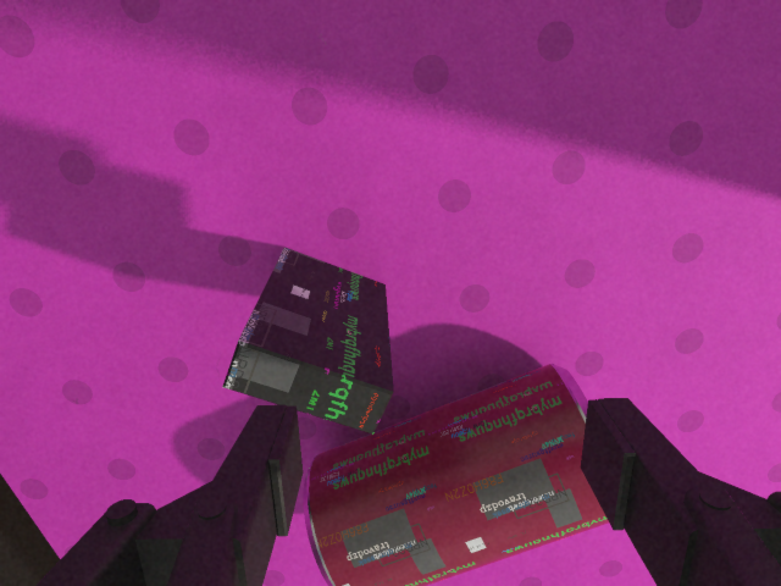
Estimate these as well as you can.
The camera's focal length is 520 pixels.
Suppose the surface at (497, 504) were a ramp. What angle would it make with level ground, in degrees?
22
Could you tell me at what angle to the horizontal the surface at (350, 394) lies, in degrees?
0
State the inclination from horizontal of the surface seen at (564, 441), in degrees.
45
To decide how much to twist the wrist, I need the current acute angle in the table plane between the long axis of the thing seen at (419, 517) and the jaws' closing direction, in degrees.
23
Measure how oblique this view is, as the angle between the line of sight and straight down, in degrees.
23
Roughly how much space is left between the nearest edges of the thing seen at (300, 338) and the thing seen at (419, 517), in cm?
4
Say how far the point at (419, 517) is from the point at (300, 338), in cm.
9
